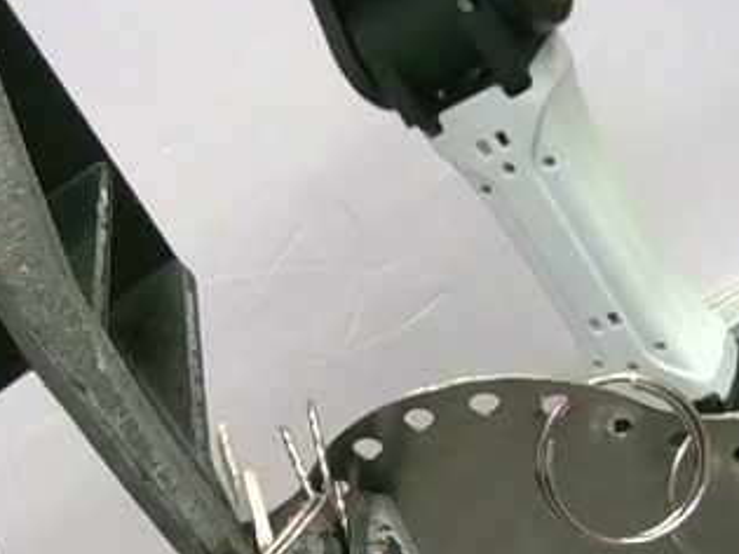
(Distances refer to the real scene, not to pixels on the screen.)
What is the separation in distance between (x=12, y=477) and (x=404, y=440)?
83.1cm

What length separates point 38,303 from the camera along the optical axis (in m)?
0.117

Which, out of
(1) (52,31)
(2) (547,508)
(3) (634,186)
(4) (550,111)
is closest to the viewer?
(2) (547,508)

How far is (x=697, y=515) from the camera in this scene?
16.8 cm

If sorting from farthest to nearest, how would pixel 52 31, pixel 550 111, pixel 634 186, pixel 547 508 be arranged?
pixel 634 186
pixel 52 31
pixel 550 111
pixel 547 508

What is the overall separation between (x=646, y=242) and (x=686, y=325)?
0.152 feet

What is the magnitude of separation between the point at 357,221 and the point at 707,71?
29.0 cm

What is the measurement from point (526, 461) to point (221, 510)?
65 mm

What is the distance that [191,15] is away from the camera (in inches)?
30.14

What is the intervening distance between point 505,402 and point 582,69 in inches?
25.96

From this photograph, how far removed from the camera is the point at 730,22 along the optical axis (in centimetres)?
77.9

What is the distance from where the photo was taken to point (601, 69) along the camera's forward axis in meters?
0.789

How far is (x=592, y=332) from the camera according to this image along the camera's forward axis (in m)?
0.499

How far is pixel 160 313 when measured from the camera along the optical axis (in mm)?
163

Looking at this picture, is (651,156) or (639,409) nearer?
(639,409)

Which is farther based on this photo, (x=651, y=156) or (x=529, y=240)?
(x=651, y=156)

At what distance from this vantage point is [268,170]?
2.657 ft

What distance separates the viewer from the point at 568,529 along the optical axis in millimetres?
167

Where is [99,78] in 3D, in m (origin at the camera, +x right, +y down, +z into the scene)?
(-0.203, -0.146, 0.780)

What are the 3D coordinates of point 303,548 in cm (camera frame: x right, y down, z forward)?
(-0.8, 3.2, 11.7)

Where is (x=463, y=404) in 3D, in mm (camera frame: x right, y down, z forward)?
(16, 21, 167)

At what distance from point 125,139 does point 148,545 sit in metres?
0.387
